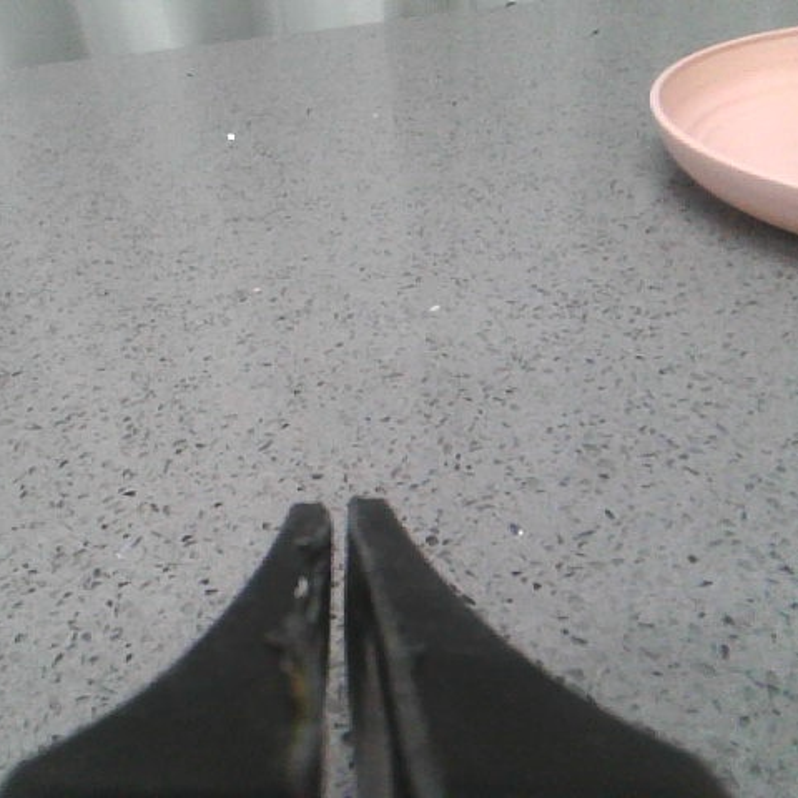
offset from gripper axis to the pink plate near (757, 115) - right by 17.7 cm, then up by 4.9 cm
the pink plate near (757, 115) forward distance from tips along the gripper's axis - 25.2 cm
